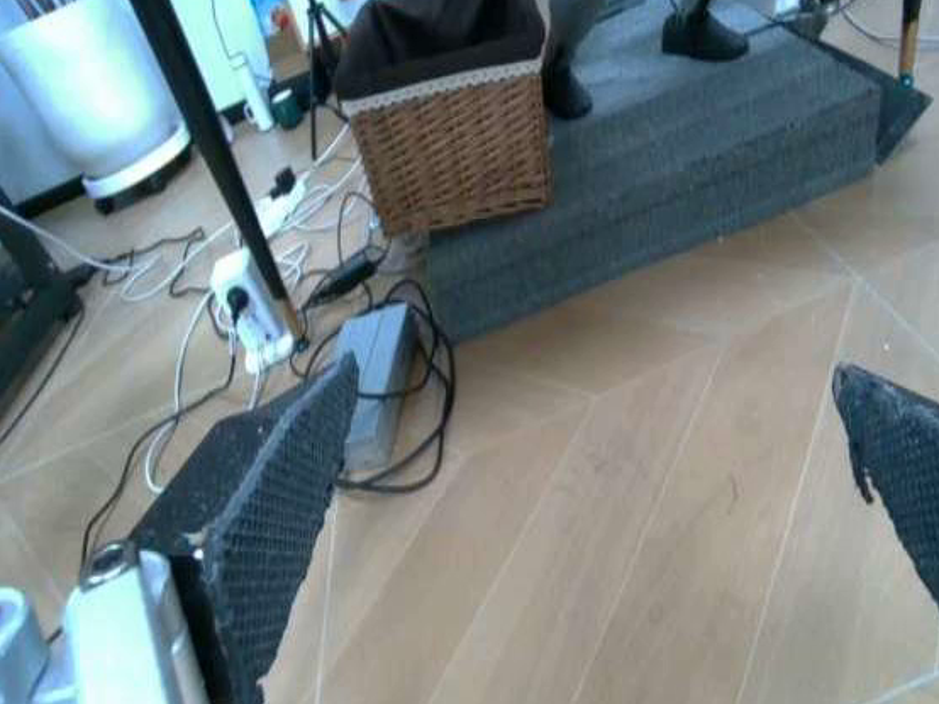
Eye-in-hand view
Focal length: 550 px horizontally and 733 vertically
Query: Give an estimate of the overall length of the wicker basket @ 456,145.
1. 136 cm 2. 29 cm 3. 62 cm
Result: 2. 29 cm
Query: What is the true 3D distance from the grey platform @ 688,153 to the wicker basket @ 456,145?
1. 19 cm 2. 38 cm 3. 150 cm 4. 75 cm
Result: 2. 38 cm
